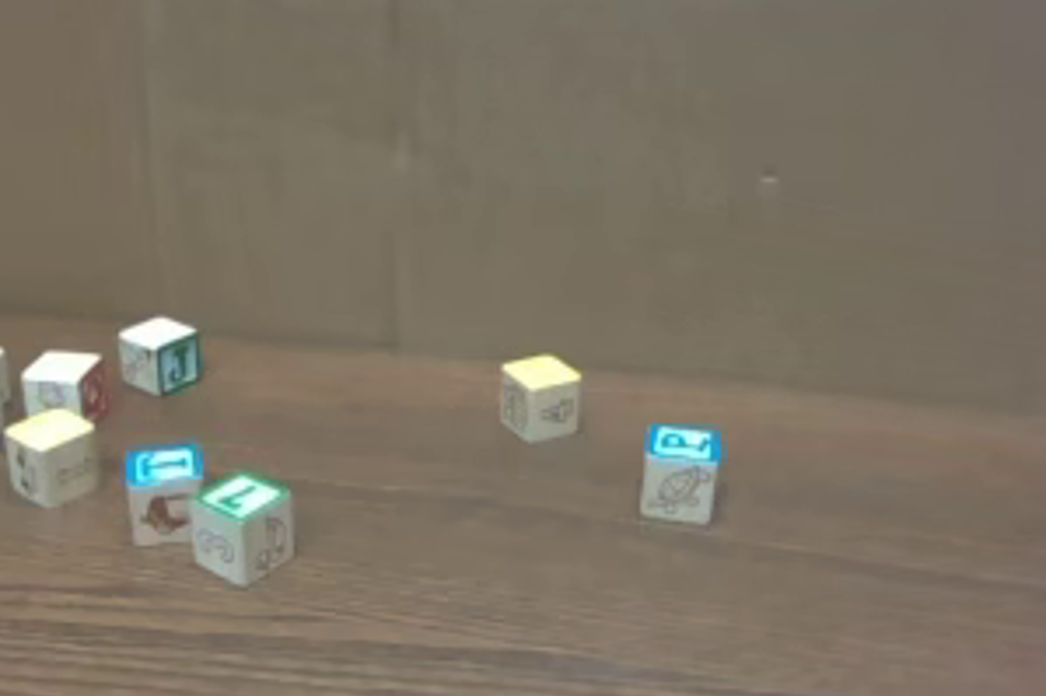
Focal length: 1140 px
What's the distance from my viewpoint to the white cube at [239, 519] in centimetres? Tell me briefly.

The camera is 43.5 centimeters from the white cube at [239, 519].

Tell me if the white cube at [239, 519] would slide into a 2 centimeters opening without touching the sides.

no

